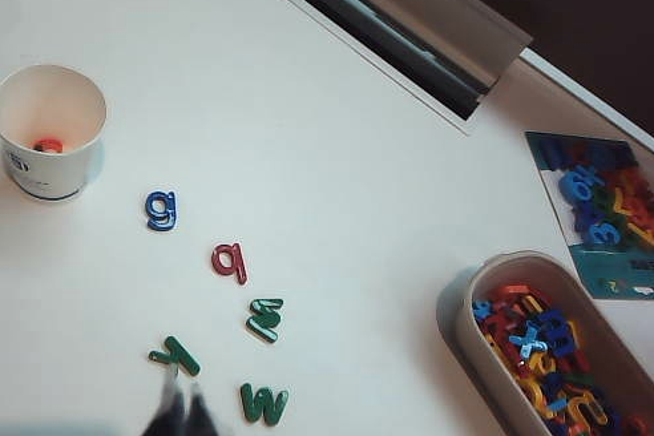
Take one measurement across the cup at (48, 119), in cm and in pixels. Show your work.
Physical span ~ 9.5 cm
Opposite edges: (48, 64), (48, 200)
Span in the image = 200 - 64 = 136 px
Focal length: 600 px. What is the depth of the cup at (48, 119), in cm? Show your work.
Depth = focal length * physical span / span in the image = 600 * 9.5 / 136 = 41.9 cm
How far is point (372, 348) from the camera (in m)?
0.447
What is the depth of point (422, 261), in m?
0.499
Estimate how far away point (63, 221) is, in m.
0.440
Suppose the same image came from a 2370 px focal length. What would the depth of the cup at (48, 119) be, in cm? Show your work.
Depth = focal length * physical span / span in the image = 2370 * 9.5 / 136 = 165.6 cm
